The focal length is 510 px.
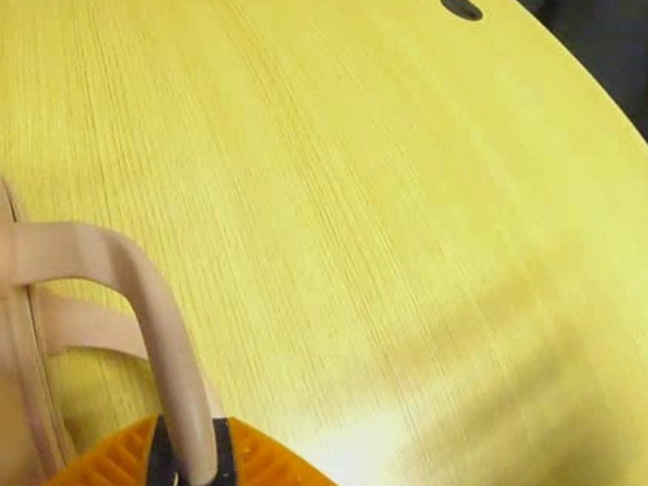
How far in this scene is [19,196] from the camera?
0.253 meters

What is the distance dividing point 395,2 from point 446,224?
0.280 meters

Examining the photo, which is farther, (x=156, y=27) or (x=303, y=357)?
(x=156, y=27)

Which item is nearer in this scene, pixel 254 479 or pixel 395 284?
pixel 254 479

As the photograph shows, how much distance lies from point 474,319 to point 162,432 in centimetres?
23.4

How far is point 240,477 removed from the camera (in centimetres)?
10.9

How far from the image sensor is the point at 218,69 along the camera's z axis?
34.5cm

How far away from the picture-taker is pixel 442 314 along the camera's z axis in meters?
0.306

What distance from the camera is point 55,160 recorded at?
0.893ft

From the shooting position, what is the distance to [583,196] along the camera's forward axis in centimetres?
40.4

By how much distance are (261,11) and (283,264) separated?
26.2 cm

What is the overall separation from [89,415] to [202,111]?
23.3cm

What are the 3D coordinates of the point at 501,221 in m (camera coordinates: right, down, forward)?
(0.134, -0.015, 0.357)

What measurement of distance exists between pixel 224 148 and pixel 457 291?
0.609 ft

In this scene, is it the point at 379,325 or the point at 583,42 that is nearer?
the point at 379,325

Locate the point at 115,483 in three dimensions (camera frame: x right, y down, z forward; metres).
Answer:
(-0.044, 0.066, 0.097)

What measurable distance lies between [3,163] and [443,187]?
30.2 cm

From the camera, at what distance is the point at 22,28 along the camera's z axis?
30.5cm

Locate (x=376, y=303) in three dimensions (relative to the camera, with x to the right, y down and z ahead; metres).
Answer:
(0.033, 0.041, 0.296)

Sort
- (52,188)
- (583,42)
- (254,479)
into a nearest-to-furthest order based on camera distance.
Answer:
(254,479), (52,188), (583,42)

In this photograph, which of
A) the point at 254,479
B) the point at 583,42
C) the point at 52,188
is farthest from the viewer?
the point at 583,42

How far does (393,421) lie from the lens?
0.267m

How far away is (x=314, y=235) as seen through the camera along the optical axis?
11.99 inches
